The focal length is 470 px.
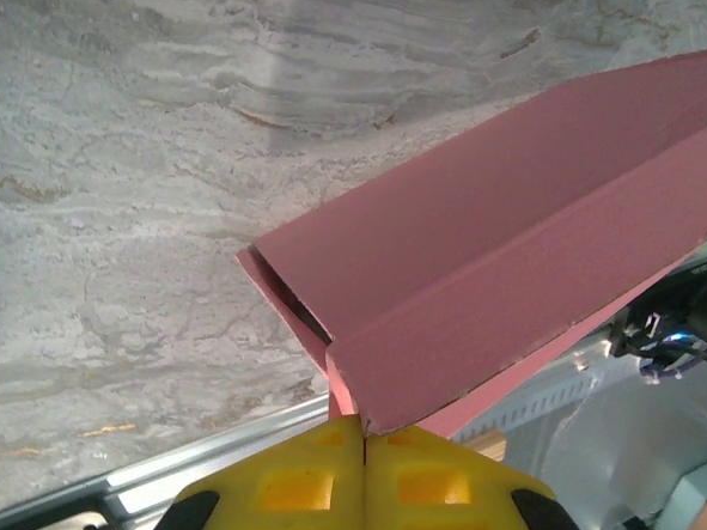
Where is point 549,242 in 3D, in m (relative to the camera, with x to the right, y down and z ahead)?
(0.045, -0.005, 0.107)

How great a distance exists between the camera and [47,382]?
227mm

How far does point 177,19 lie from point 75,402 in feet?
0.62

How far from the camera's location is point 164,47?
0.18m

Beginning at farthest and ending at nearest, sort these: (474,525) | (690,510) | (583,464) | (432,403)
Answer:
(690,510) > (583,464) > (432,403) > (474,525)

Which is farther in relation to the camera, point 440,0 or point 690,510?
point 690,510

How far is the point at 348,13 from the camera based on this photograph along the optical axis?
7.73 inches

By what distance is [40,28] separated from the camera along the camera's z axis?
0.524ft

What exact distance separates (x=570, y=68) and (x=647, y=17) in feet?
0.18

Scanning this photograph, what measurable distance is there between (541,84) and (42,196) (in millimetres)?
246

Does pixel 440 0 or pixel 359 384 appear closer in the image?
pixel 359 384

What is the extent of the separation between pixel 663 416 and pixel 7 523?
65.1 centimetres

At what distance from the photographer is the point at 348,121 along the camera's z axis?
8.68 inches

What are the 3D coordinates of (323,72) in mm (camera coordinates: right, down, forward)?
(-13, -84, 205)

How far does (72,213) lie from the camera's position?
19.3cm

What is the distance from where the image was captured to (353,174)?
0.23 m

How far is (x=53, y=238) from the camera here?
0.640 feet
